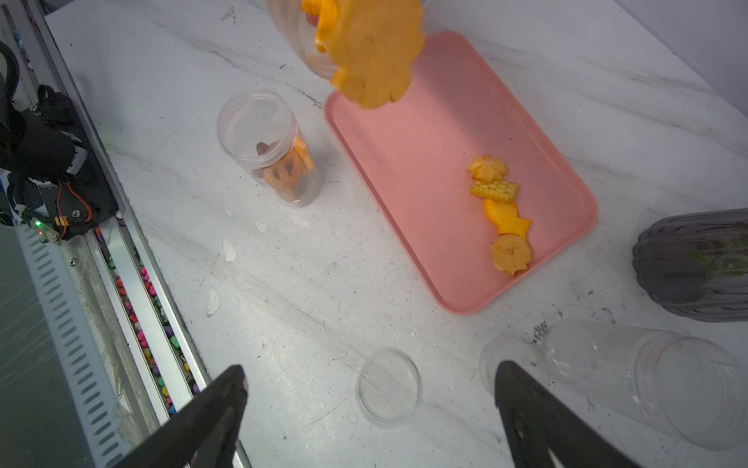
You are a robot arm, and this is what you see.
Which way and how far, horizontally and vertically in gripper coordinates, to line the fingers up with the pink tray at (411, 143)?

0.051 meters right / 0.028 meters up.

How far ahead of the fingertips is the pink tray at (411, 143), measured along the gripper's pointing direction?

About 0.286 meters.

